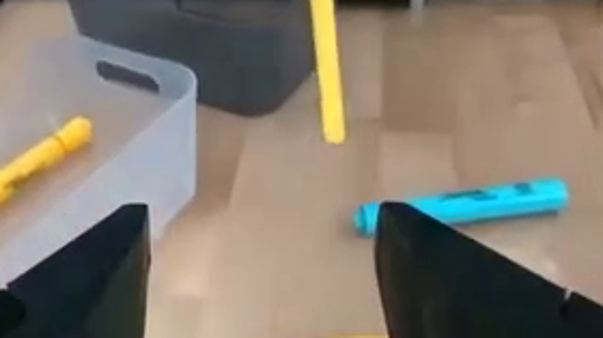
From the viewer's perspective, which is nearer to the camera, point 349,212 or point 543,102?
point 349,212

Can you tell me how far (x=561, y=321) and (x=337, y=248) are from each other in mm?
348

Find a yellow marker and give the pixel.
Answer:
(321, 24)

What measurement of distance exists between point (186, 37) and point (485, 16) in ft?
0.93

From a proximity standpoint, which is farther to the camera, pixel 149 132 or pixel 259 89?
pixel 259 89

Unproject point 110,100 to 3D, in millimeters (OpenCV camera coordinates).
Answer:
(-132, -47, 468)

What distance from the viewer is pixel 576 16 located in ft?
2.05

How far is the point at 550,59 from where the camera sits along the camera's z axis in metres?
0.57

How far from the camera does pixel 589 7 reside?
0.64m

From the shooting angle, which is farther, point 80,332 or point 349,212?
point 349,212

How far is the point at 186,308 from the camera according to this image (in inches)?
15.16

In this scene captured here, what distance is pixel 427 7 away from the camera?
645 millimetres

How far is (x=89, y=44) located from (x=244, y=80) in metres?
0.11

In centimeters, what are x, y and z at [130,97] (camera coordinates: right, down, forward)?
(-11.5, -4.7, 45.5)

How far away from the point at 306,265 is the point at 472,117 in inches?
7.24

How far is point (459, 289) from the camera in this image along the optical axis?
0.272 feet

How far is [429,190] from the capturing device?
457mm

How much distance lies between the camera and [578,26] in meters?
0.61
